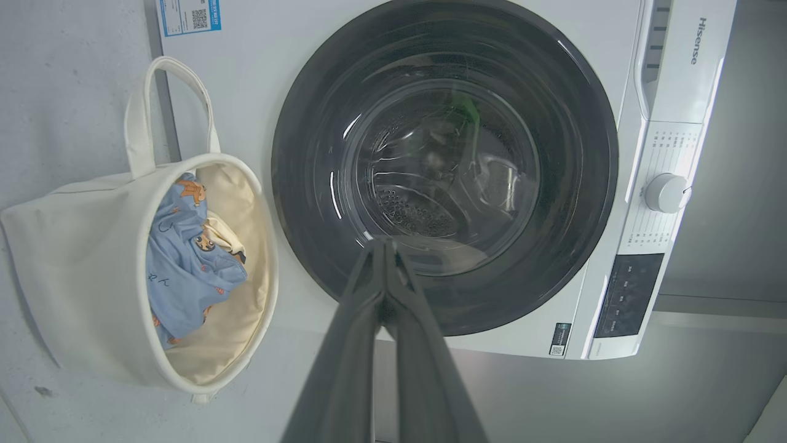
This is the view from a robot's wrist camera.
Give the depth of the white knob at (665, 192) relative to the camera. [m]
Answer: 0.39m.
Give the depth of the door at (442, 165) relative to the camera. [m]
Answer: 0.48m.
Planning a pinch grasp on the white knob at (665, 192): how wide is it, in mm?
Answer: 47mm.
